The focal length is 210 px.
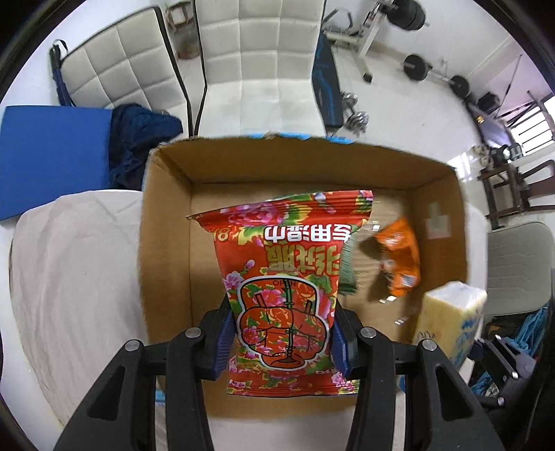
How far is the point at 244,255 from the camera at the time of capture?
0.283 feet

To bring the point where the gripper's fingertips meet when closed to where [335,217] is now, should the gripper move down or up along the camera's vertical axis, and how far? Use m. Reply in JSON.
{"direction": "up", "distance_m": 0.042}

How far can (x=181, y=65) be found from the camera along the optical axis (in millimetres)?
1058

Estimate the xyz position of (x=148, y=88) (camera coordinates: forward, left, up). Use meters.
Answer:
(0.488, 0.439, 0.496)

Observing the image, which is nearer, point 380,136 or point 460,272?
point 460,272

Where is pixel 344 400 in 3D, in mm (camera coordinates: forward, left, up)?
(253, -105, -265)

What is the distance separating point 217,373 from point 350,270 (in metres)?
0.20

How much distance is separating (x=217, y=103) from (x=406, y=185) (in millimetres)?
667

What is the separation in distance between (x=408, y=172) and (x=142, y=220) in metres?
0.28

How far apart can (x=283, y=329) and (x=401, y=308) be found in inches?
10.49

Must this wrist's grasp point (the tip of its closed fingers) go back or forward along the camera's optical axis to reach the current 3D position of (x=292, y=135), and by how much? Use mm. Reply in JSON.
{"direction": "forward", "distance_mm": 29}

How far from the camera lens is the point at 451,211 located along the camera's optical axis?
0.20 metres

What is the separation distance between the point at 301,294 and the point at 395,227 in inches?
8.80

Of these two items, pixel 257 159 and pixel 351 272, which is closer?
pixel 257 159

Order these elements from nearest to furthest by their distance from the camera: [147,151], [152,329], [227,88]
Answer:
[152,329] → [147,151] → [227,88]

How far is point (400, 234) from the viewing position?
237 millimetres

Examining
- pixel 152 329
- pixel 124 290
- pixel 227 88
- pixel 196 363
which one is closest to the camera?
pixel 196 363

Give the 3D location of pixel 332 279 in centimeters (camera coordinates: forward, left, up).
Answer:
(8.4, -2.2, -1.8)

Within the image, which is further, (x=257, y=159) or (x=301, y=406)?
(x=301, y=406)

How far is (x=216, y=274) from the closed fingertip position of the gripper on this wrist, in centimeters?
14.5

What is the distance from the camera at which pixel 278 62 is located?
57.6cm

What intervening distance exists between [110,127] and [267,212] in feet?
2.47

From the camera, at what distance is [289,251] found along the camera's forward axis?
0.274ft

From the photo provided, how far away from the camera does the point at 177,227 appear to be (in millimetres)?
219

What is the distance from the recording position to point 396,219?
0.28 m

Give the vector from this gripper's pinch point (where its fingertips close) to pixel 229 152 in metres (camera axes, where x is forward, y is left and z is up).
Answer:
(0.054, 0.046, 0.111)

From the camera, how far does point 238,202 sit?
0.26m
